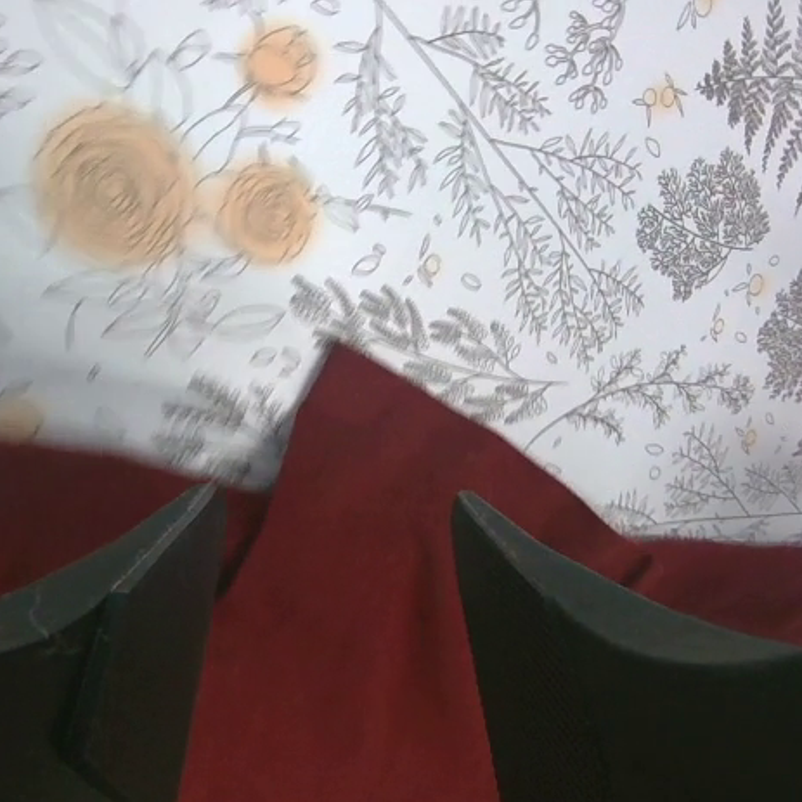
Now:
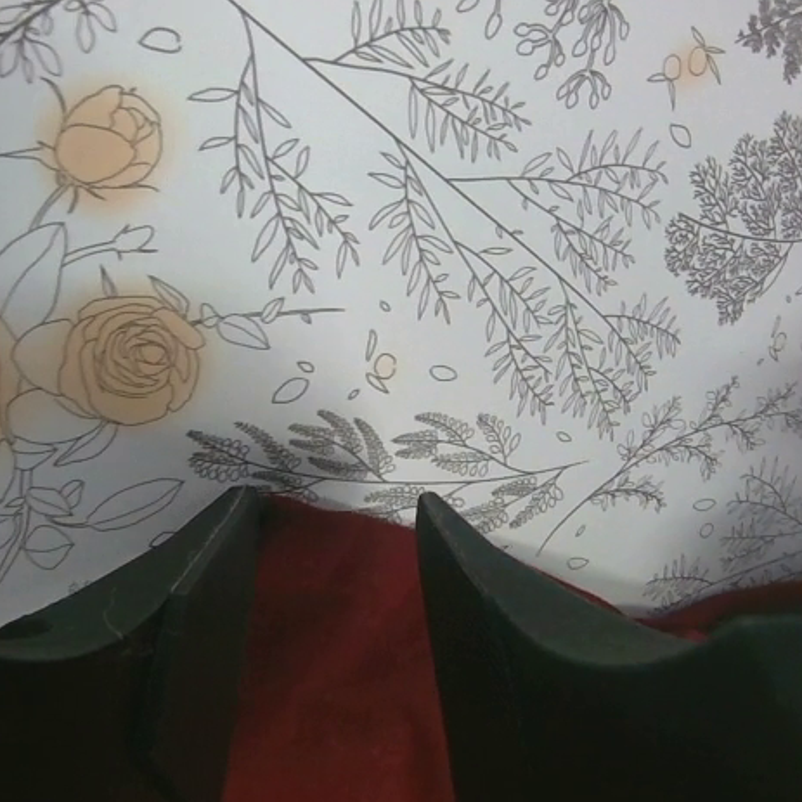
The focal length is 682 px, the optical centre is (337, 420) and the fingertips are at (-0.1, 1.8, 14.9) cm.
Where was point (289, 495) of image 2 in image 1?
[352, 347]
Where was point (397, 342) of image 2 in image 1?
[442, 249]
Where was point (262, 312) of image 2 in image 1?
[357, 202]
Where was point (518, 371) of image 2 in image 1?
[524, 295]
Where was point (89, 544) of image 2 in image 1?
[213, 343]
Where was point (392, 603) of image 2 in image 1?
[414, 448]
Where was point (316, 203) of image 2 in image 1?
[404, 134]
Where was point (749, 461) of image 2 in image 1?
[691, 421]
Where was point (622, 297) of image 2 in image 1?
[603, 257]
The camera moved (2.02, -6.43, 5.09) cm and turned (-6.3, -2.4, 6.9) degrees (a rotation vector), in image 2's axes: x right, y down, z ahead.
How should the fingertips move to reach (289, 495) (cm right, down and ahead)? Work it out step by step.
Match in image 1: (352, 347)
Lens distortion: small
Corrected for the turn = (352, 347) rotated by (6.3, 2.4, -6.9) degrees = (367, 267)
Parallax in y = 267 - 495 = -228 px
Pixels from centre = 267 - 420 = -153 px
Depth = (focal length * move down - pixels from centre * move ahead) / parallax = (682 * (-6.43) - (-153) * 5.09) / (-228) = (-4385.26 - (-778.77)) / (-228) = -3606.49 / (-228) = 15.8 cm
Right of the camera = (x - centre x) * depth / focal length = (289 - 337) * 15.8 / 682 = -1.1 cm
Down from the camera = (y - centre y) * depth / focal length = (495 - 420) * 15.8 / 682 = 1.7 cm
From the fingertips = (right, down, depth) - fingertips = (-1.1, 1.7, 15.8) - (-0.1, 1.8, 14.9) = (-1.0, -0.1, 0.9) cm
Would the fingertips close on that exact spot? maybe
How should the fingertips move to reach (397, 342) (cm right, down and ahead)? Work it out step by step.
Match in image 1: (442, 249)
Lens distortion: small
Corrected for the turn = (442, 249) rotated by (6.3, 2.4, -6.9) degrees = (449, 152)
Parallax in y = 152 - 342 = -190 px
Pixels from centre = 152 - 420 = -268 px
Depth = (focal length * move down - pixels from centre * move ahead) / parallax = (682 * (-6.43) - (-268) * 5.09) / (-190) = (-4385.26 - (-1364.12)) / (-190) = -3021.14 / (-190) = 15.9 cm
Right of the camera = (x - centre x) * depth / focal length = (397 - 337) * 15.9 / 682 = 1.4 cm
Down from the camera = (y - centre y) * depth / focal length = (342 - 420) * 15.9 / 682 = -1.8 cm
From the fingertips = (right, down, depth) - fingertips = (1.4, -1.8, 15.9) - (-0.1, 1.8, 14.9) = (1.5, -3.6, 1.0) cm
Would the fingertips close on that exact spot? no
